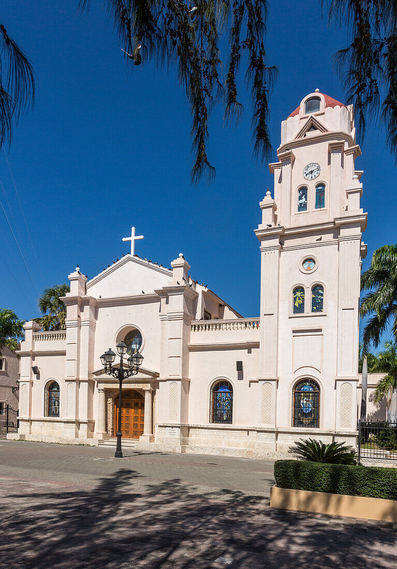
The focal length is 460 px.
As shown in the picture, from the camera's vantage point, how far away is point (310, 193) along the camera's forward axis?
2091cm

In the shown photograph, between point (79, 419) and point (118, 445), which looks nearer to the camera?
point (118, 445)

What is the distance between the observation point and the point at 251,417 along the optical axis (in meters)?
20.4

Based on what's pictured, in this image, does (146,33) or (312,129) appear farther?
(312,129)

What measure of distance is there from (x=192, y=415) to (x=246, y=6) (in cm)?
1968

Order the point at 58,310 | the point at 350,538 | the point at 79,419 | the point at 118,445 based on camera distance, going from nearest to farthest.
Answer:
1. the point at 350,538
2. the point at 118,445
3. the point at 79,419
4. the point at 58,310

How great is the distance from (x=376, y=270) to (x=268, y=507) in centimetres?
1563

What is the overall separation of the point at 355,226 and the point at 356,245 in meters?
0.82

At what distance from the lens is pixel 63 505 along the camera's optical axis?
9.55m

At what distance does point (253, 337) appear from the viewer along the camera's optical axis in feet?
69.5

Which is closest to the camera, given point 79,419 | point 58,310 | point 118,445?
point 118,445

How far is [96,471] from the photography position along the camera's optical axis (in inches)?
577

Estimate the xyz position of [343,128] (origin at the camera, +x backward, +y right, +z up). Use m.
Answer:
(-20.41, 6.40, 6.92)

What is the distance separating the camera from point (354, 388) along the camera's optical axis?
17.8 metres

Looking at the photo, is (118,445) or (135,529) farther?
(118,445)

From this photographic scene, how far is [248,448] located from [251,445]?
0.64 feet

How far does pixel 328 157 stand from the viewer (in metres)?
20.8

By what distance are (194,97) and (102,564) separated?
19.5ft

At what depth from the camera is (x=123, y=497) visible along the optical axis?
34.5 feet

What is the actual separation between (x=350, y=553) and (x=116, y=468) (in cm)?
1015

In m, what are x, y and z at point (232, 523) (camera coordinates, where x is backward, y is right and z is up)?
(-8.41, 0.62, -4.36)

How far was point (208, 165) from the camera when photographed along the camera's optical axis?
476cm

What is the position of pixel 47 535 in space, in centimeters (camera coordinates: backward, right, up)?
(-739, -242, -402)
